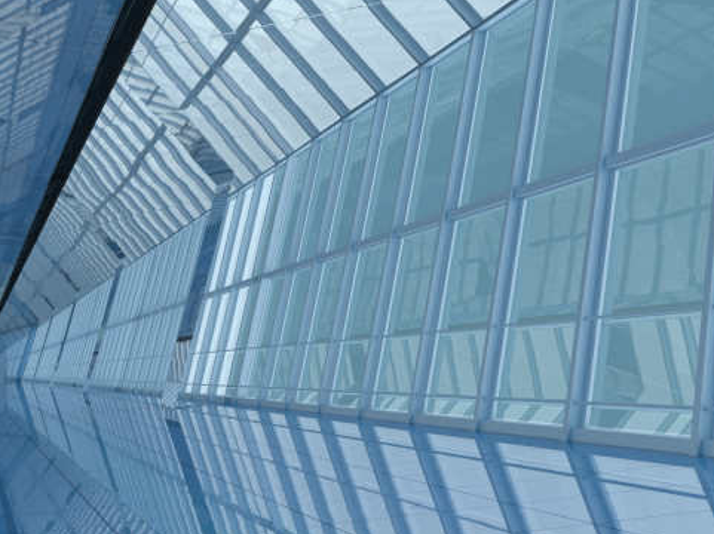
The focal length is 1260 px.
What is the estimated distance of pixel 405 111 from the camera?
36.6 meters

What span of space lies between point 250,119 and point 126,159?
213 centimetres

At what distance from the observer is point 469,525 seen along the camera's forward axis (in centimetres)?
655

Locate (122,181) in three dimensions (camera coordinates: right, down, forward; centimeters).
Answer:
(-400, -144, 2174)

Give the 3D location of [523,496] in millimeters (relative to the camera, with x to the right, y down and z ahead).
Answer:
(908, 1199, 7559)

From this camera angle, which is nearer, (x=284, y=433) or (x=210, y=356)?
(x=284, y=433)

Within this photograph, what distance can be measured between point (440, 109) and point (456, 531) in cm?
3038

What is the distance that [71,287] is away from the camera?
186 ft

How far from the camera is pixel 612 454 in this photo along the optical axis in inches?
377

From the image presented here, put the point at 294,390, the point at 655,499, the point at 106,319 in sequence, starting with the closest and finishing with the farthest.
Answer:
the point at 655,499
the point at 294,390
the point at 106,319

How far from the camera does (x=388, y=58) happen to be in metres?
16.0

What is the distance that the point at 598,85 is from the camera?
38482 millimetres

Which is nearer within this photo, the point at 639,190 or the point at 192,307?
the point at 192,307

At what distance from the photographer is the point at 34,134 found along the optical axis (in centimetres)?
1579

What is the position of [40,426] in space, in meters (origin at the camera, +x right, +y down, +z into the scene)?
(-4.92, 2.36, 20.68)

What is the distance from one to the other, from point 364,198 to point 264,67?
516 centimetres

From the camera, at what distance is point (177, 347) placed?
1035 inches

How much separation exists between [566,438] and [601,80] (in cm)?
2910

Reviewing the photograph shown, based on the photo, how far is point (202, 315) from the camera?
81.5 feet

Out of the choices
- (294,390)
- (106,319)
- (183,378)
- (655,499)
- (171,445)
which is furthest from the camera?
(106,319)

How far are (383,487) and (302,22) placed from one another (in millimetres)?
5272

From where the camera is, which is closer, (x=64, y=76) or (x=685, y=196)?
(x=64, y=76)

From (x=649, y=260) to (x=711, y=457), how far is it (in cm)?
2885
